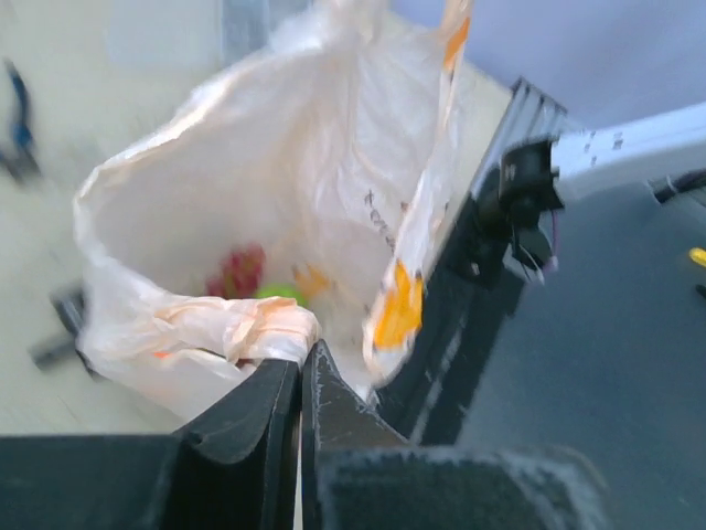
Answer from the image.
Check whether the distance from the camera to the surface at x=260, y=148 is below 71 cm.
Yes.

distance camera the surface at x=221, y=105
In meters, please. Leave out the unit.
0.29

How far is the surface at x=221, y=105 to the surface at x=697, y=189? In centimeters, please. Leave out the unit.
90

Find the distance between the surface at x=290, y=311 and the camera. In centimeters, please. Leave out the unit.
12

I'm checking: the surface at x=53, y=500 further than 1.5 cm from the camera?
Yes.

